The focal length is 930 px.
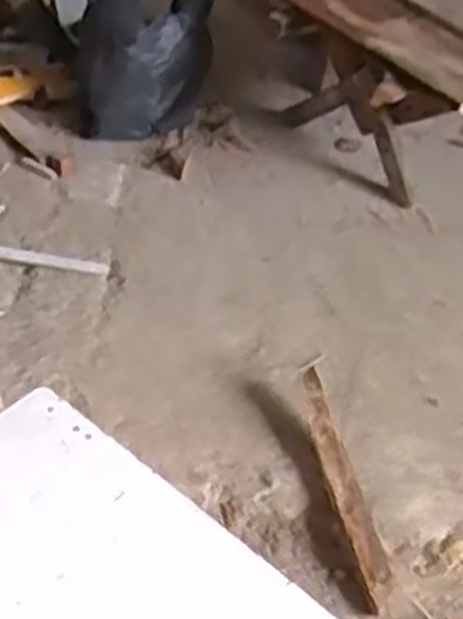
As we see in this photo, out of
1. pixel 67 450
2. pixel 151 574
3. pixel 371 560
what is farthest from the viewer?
pixel 371 560

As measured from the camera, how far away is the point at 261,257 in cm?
119.4

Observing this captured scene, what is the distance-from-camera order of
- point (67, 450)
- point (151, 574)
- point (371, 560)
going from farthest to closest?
point (371, 560)
point (67, 450)
point (151, 574)

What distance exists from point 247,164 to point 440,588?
2.237ft

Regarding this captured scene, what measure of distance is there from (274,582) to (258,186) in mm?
822

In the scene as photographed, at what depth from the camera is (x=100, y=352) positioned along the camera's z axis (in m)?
1.04

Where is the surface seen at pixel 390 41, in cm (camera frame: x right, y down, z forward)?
(18.6, -31.4, 122.3)

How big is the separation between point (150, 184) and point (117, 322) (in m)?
0.27

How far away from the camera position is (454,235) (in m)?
1.28

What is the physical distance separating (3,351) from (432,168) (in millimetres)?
697

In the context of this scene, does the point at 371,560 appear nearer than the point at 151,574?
No

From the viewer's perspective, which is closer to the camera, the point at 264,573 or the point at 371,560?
the point at 264,573

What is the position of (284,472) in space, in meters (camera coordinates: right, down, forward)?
(0.055, 0.168, 0.956)

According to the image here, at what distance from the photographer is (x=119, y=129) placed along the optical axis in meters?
1.35

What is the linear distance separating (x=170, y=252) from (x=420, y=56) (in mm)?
379

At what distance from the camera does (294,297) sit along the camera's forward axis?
1148 mm

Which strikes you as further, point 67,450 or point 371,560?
point 371,560

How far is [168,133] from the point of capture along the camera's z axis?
136.2cm

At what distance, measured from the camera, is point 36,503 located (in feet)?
1.99

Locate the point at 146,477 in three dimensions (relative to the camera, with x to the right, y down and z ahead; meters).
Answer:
(-0.059, 0.116, 0.636)

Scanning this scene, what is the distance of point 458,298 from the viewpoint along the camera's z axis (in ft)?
3.87

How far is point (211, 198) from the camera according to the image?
1.29 meters

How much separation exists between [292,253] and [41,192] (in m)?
0.34
